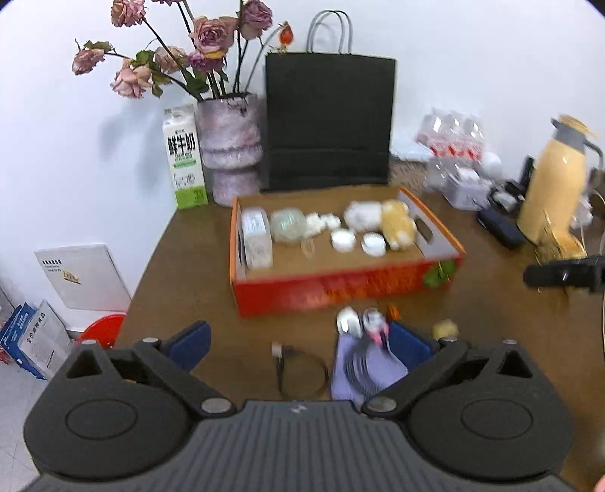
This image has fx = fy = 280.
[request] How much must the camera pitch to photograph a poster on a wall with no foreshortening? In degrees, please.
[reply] 37 deg
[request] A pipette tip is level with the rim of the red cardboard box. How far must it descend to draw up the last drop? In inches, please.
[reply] 2.7 inches
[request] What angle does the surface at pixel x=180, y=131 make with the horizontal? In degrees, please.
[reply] 85 deg
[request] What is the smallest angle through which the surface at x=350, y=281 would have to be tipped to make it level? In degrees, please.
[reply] 87 deg
